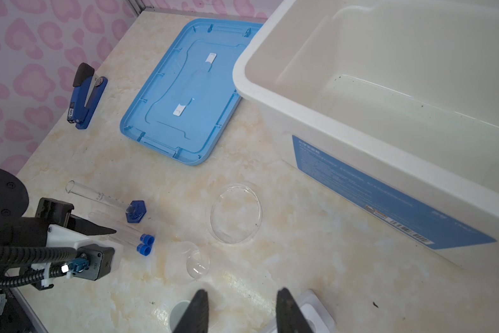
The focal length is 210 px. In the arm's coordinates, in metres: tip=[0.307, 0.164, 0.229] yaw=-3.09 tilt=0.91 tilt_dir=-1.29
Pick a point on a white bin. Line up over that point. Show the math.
White bin: at (394, 83)
Going straight down, the gripper lands at: (283, 286)
Offset right in the picture: about 0.194 m
Offset up in the picture: about 0.267 m
Picture right, in the arm's axes = (cos(yaw), sin(yaw)) = (cos(-3.09), sin(-3.09)) = (-0.999, -0.052)
Picture up, in the arm's axes = (-sin(yaw), cos(yaw)) = (0.052, -0.999)
Move = offset right * picture right + offset up * picture up = 0.194 * (-0.999, -0.052) + 0.267 * (0.052, -0.999) = (-0.180, -0.277) m
New position = tip + move = (0.307, 0.164) + (-0.180, -0.277) = (0.127, -0.113) m
Distance to move = sqrt((-0.180)^2 + (-0.277)^2) = 0.330 m
Lined up before the move (within 0.02 m)? 0.330 >= 0.02, so no
